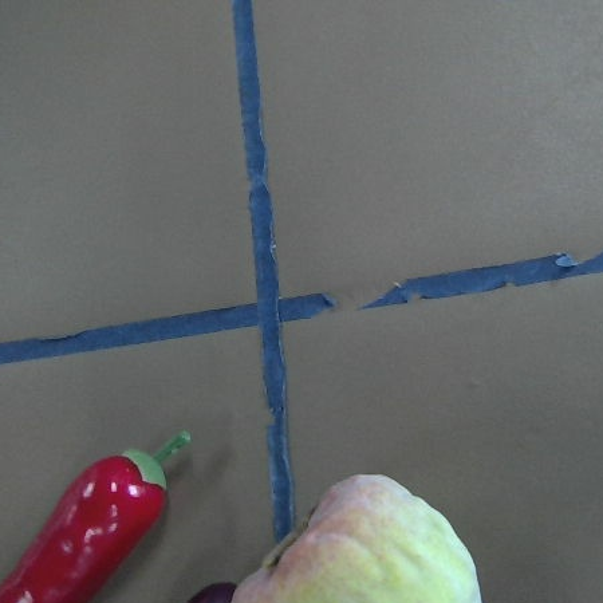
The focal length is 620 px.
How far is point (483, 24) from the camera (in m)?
0.278
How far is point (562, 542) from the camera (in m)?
0.228
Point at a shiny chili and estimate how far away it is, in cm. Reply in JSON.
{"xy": [113, 503], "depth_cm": 23.5}
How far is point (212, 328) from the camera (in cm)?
27.1
